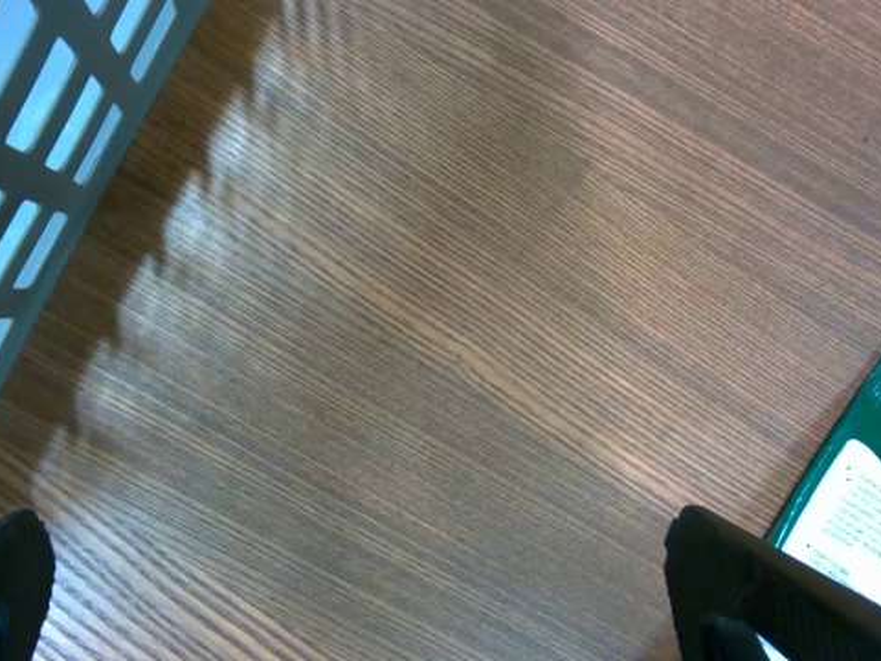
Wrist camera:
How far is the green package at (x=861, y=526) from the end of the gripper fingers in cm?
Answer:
24.8
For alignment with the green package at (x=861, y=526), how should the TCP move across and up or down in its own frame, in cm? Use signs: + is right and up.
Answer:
20.0, -10.1
